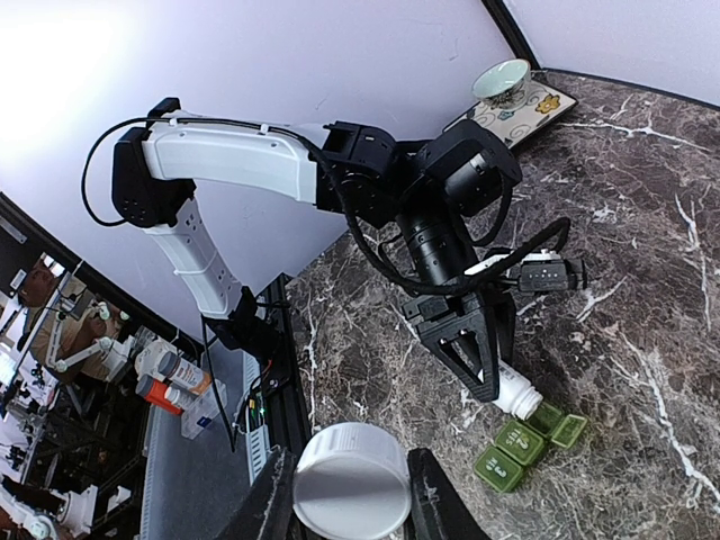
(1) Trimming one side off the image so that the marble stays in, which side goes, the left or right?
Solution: Left.
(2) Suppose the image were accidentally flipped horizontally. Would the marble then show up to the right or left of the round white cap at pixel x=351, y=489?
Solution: Left.
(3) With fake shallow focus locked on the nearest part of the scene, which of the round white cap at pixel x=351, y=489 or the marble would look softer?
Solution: The marble.
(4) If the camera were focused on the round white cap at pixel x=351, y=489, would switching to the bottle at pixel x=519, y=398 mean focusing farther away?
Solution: Yes.
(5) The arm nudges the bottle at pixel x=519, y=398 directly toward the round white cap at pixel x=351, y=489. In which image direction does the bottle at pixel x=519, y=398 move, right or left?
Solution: Left.
